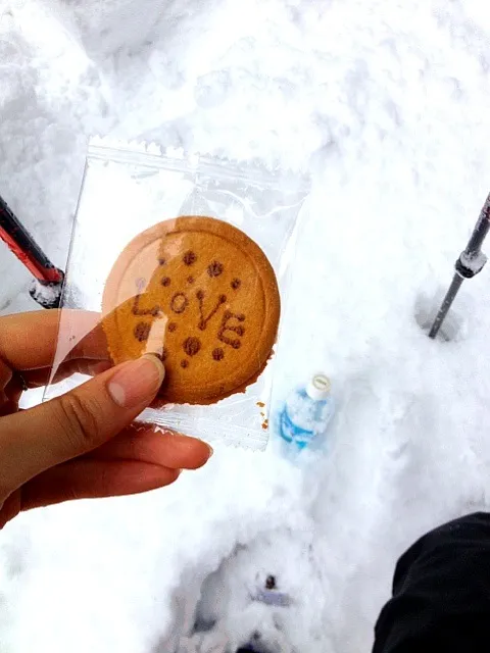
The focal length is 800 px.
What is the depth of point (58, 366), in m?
0.277
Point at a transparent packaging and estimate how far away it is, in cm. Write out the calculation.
Pixel: (182, 283)
Edge pixels: (151, 145), (218, 439)
Size in the image = √((218 − 151)² + (439 − 145)²) = 302 px
Real size ≈ 10.2 cm
Depth = focal length × real size ÷ size in the image = 800 × 10.2 ÷ 302 = 27.0 cm
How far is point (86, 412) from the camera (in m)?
0.228
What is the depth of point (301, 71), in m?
0.380
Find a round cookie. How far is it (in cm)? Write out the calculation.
Pixel: (194, 306)
Edge pixels: (149, 229), (243, 390)
Size in the image = √((243 − 149)² + (390 − 229)²) = 186 px
Real size ≈ 6.0 cm
Depth = focal length × real size ÷ size in the image = 800 × 6.0 ÷ 186 = 25.8 cm
